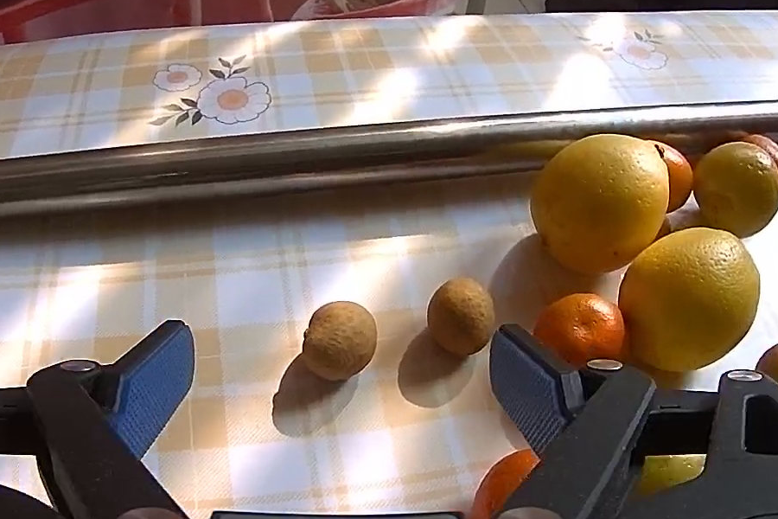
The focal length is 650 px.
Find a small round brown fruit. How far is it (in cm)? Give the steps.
Position in the image: (339, 341)
Opposite edges: (329, 381), (349, 301)
Span in the image = √((349 - 329)² + (381 - 301)²) = 82 px
Real span ≈ 2.9 cm
Depth = focal length · real span / span in the image = 650 · 2.9 / 82 = 23.0 cm
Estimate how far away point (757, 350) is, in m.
0.235
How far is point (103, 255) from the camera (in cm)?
25.9
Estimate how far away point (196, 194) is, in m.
0.270
